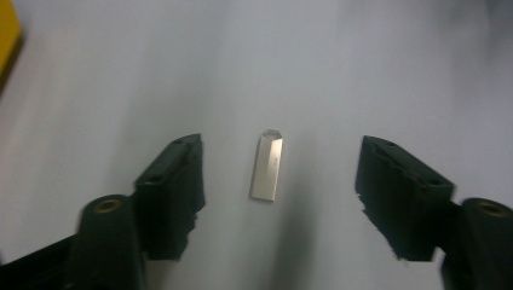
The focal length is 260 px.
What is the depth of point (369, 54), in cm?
16.4
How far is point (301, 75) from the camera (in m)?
0.160
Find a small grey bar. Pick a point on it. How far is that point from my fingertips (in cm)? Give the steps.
Where the fingertips would meet: at (278, 162), depth ≈ 11.4 cm
Small grey bar: at (271, 140), depth ≈ 14.8 cm
Forward = object depth - fingertip depth = 14.8 - 11.4 = 3.4 cm
Right of the fingertips ≈ -0.1 cm
Down from the fingertips ≈ -1.0 cm
Distance = √(forward² + right² + down²) = √(3.4² + (-0.1)² + (-1.0)²) = 3.5 cm
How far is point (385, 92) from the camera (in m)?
0.156
